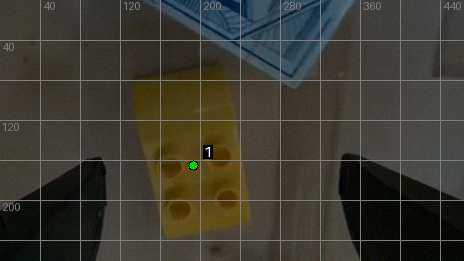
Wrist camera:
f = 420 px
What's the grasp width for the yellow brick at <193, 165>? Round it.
Best guess: 3 centimetres.
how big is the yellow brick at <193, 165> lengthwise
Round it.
Somewhere around 6 centimetres.
